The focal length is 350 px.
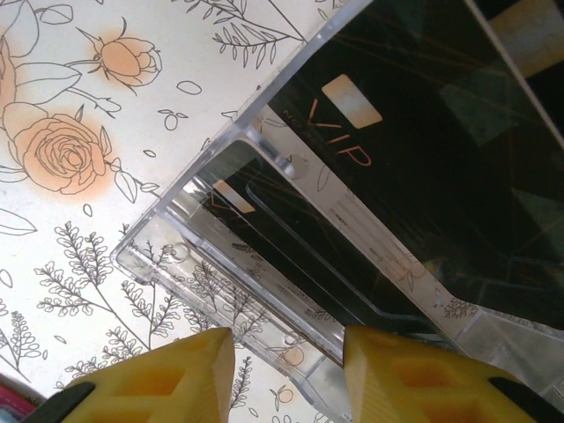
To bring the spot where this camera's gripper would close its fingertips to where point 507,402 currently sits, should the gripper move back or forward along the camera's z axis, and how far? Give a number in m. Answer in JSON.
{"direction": "back", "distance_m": 0.037}

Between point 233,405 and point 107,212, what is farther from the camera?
point 233,405

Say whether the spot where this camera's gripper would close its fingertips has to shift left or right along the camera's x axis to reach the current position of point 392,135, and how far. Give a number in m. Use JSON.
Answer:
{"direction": "right", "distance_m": 0.019}

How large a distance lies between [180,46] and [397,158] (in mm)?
91

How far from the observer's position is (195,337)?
8.3 centimetres

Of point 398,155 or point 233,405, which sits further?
point 233,405

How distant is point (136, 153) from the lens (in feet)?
0.40

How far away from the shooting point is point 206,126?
126 millimetres

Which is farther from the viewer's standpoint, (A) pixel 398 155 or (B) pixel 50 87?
(B) pixel 50 87

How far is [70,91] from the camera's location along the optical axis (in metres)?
0.11

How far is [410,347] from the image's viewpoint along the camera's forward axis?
75 mm

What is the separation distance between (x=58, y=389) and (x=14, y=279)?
4.7 centimetres

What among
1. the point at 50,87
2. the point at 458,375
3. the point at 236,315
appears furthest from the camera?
the point at 236,315

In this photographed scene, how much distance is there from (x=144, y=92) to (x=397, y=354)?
11.3 centimetres

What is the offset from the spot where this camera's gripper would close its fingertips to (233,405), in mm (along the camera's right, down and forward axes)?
(-24, 50, 57)

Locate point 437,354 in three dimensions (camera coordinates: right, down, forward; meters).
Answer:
(0.032, 0.030, 0.072)

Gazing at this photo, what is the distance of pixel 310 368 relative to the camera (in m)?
0.16

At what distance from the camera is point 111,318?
0.430 ft

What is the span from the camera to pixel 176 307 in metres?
0.14

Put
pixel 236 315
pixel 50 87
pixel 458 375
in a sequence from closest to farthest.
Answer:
pixel 458 375, pixel 50 87, pixel 236 315

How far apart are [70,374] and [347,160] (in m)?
0.13

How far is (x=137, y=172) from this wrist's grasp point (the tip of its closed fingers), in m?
0.08

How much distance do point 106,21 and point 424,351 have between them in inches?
5.30

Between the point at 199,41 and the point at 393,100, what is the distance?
90mm

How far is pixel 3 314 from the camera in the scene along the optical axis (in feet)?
0.40

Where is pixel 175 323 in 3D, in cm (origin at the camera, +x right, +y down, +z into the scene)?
(-4.4, 4.5, 13.7)

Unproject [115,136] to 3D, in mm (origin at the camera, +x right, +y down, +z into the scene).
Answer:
(-59, -26, 120)
